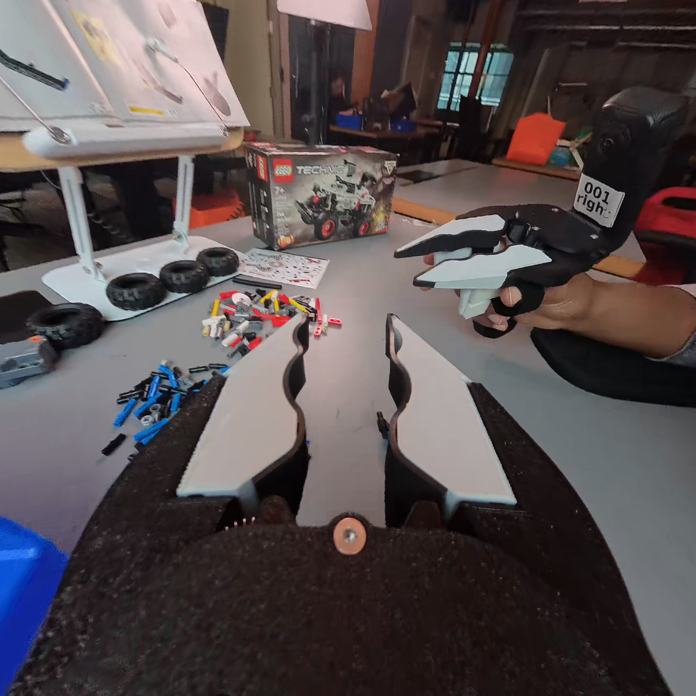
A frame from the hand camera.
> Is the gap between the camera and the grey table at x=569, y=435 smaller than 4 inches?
no
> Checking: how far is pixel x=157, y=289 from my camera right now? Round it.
approx. 33 centimetres
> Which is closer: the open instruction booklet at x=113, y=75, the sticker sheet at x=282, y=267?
the open instruction booklet
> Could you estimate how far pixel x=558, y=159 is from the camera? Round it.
approx. 241 centimetres
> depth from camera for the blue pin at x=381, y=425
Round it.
approx. 23 centimetres
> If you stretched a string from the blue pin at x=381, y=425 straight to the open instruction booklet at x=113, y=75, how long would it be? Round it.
approx. 40 centimetres
